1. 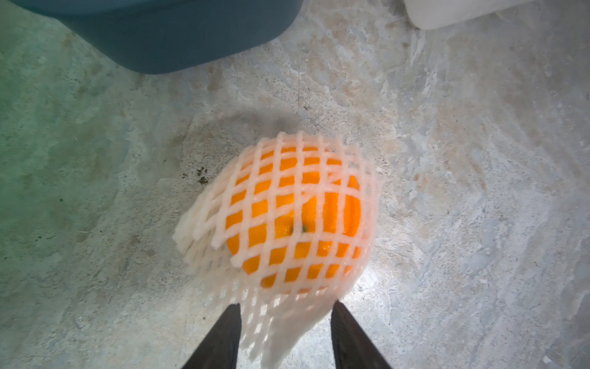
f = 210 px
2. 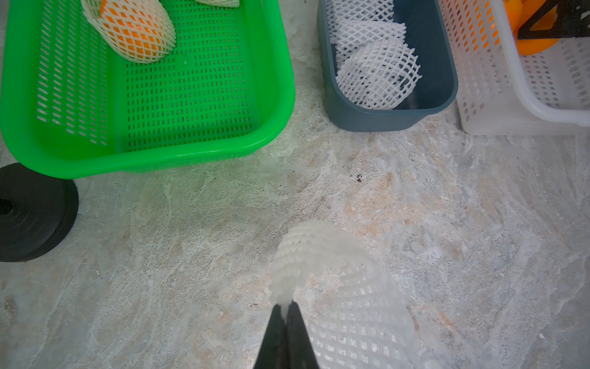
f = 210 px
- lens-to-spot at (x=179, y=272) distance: 250 mm
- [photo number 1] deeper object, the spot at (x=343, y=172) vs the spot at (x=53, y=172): the spot at (x=53, y=172)
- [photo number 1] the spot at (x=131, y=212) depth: 136 mm
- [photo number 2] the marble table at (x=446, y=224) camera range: 284 mm
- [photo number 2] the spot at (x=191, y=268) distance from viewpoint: 252 mm
